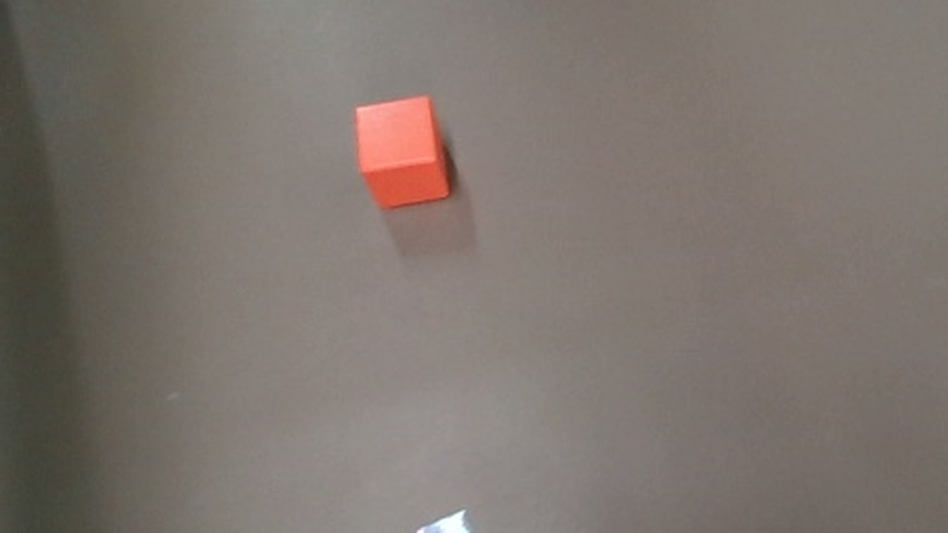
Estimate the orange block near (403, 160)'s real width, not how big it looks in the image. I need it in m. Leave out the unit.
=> 0.052
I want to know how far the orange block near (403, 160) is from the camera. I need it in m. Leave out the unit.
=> 0.512
